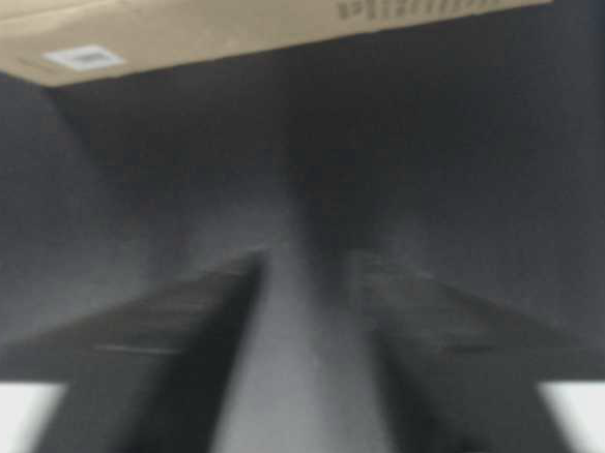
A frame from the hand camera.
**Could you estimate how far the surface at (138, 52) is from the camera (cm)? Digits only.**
22.9

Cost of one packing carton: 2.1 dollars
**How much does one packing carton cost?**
2.1 dollars

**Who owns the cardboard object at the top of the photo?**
The photo can't show that.

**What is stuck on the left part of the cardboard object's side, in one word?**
Label

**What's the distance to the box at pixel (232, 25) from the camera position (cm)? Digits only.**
21.8

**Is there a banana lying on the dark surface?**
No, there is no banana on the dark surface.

